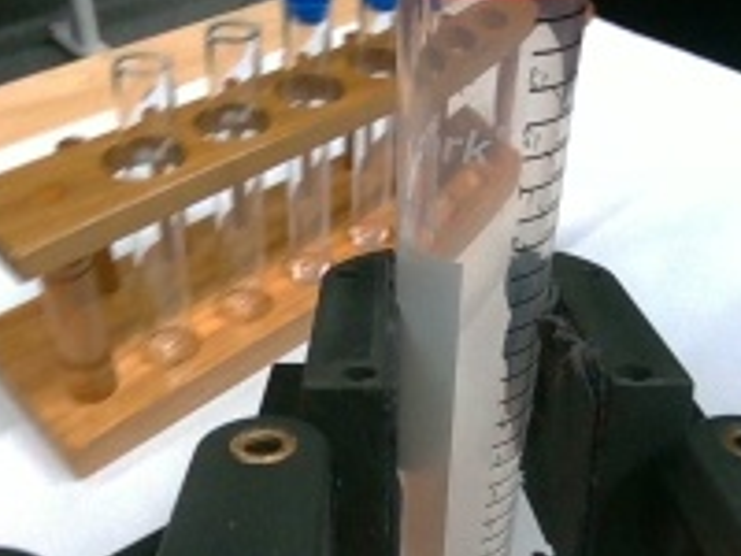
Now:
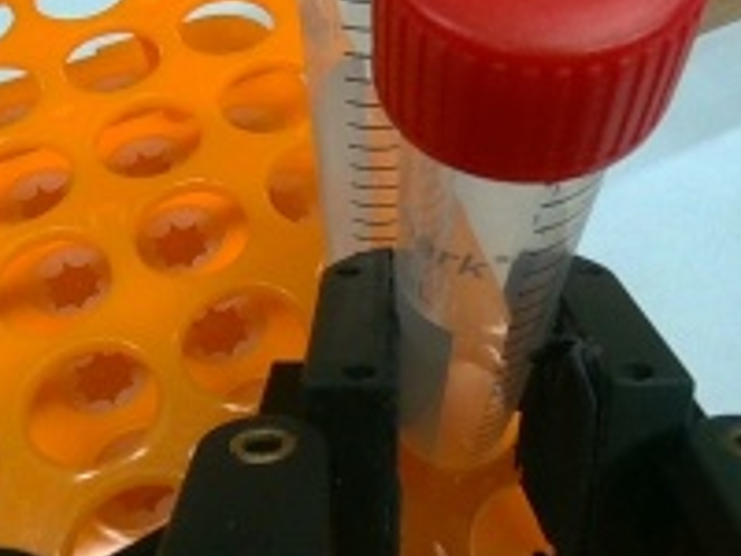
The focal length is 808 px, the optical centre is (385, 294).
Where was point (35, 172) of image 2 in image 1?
out of view
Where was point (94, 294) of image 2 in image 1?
out of view
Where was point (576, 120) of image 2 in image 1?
on the gripper
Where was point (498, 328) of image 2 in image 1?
moved
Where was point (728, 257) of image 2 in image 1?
out of view
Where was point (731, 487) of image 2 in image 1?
on the gripper
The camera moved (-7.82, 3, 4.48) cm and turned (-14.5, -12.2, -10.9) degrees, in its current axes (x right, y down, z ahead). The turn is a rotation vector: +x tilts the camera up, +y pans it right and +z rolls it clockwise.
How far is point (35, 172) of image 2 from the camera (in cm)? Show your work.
Same point in image 1: out of view, so can't triangulate
Depth ≈ 13.6 cm
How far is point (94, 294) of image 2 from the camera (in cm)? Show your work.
Same point in image 1: out of view, so can't triangulate
Depth ≈ 12.7 cm
